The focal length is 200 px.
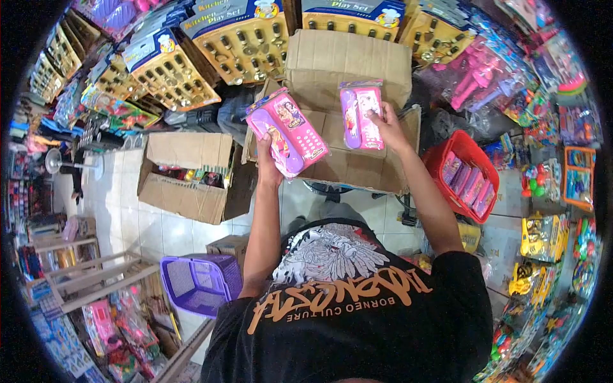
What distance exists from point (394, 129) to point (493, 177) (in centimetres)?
70.6

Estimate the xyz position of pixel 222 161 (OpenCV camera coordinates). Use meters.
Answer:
(-0.291, -0.106, 0.629)

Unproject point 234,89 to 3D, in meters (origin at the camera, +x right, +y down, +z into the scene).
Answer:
(-0.411, -0.580, 0.946)

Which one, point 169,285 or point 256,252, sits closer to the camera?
point 256,252

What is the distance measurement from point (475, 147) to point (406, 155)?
604mm

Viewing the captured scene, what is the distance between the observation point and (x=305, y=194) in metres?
1.618

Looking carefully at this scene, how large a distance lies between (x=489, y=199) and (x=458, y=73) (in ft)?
2.020

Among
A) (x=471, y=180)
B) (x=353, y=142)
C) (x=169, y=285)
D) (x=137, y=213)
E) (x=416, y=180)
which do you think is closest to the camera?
(x=416, y=180)

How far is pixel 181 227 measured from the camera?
151.1 cm

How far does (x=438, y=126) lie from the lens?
82.5cm

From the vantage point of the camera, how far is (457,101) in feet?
2.039

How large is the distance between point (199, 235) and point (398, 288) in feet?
5.560

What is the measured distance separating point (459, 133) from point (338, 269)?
2.672 feet

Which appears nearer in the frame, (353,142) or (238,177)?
(353,142)

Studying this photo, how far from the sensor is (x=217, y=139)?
61.9 centimetres

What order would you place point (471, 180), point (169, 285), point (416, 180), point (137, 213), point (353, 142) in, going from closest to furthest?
point (416, 180) → point (353, 142) → point (471, 180) → point (169, 285) → point (137, 213)

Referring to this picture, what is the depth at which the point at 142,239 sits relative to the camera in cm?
149.7

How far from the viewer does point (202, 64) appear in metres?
0.555

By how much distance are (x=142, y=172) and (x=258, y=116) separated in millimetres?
697

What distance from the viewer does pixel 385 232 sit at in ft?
4.705

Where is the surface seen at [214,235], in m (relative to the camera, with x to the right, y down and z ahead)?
(-0.793, 0.368, 1.529)

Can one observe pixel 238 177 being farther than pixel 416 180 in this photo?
Yes

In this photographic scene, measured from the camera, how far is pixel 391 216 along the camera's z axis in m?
1.424
